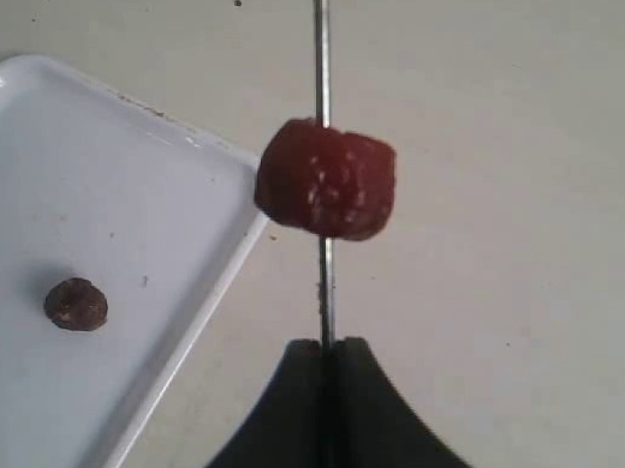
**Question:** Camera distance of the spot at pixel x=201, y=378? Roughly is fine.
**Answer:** 29 centimeters

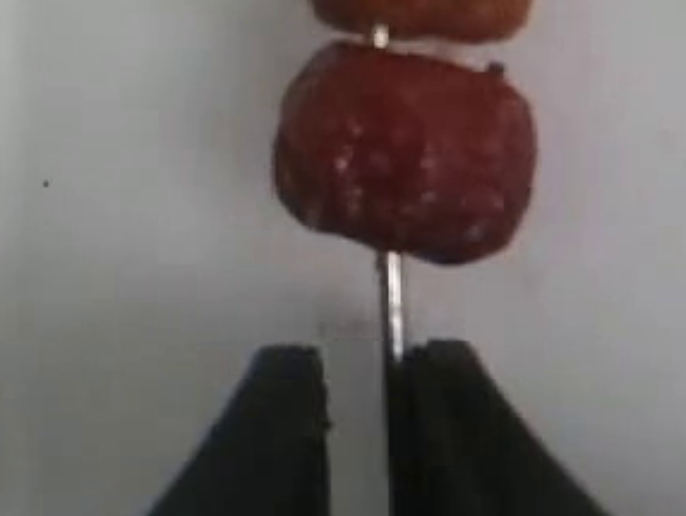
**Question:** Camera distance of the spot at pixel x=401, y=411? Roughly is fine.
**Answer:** 12 centimeters

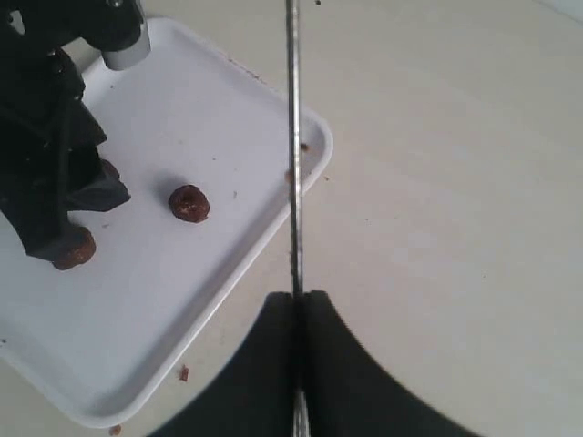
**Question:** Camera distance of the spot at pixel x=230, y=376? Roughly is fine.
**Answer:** 8 centimeters

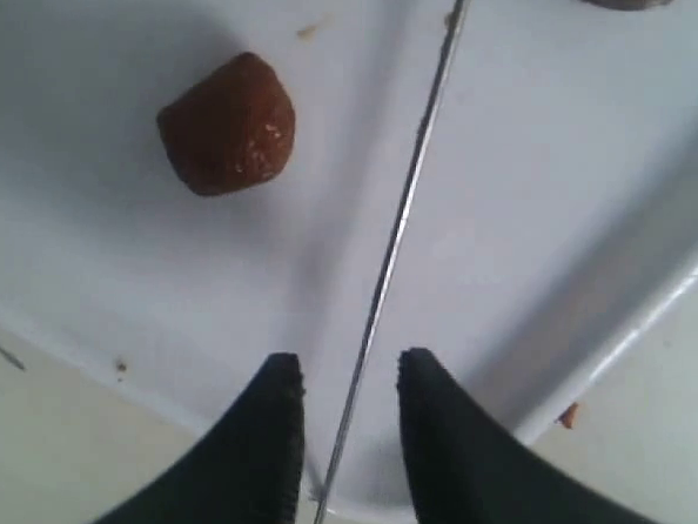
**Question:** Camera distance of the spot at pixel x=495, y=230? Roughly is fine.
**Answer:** 13 centimeters

